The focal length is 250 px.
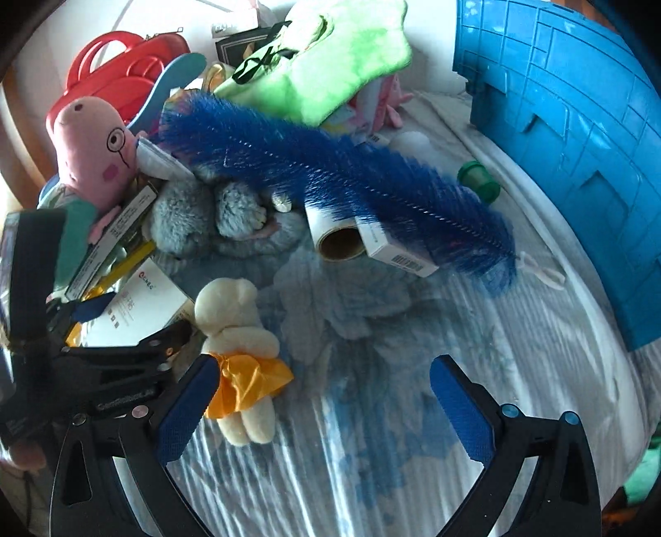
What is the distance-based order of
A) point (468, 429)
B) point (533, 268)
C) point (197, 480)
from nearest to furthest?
point (468, 429)
point (197, 480)
point (533, 268)

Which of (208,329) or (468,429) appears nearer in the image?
(468,429)

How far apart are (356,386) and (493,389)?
10.6 cm

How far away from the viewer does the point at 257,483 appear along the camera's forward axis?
0.12 metres

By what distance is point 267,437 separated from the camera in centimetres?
14.0

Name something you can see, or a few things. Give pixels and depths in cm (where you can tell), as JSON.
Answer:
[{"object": "orange skirt", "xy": [246, 380], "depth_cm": 15.2}, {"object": "blue plastic crate", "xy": [578, 136]}]

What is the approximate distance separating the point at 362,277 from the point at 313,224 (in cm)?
6.0

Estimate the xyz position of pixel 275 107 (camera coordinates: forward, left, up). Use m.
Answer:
(0.181, 0.043, 0.149)

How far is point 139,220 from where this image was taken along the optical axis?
0.20 metres

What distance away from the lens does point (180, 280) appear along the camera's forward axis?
22.4 centimetres

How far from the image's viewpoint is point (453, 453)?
0.414 feet

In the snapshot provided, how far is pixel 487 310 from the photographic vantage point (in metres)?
0.18

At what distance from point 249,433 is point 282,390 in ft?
0.13

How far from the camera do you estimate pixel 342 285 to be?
0.21 m

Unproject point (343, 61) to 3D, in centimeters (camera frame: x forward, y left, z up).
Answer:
(15.0, -1.4, 17.5)

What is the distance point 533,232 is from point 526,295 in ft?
0.31

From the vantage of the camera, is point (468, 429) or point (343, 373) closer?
point (468, 429)

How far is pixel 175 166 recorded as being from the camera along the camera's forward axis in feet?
0.62
